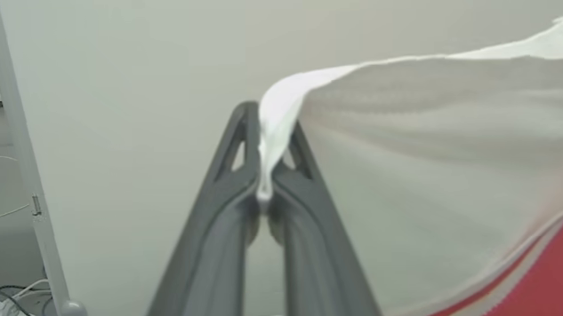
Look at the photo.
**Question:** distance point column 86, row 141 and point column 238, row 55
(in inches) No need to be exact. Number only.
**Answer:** 11

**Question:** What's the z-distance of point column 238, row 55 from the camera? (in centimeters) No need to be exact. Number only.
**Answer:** 63

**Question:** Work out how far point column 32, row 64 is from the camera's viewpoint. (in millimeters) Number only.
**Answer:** 589

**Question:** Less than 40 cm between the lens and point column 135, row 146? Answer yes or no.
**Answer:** no

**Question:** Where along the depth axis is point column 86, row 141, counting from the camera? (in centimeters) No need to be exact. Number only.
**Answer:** 65

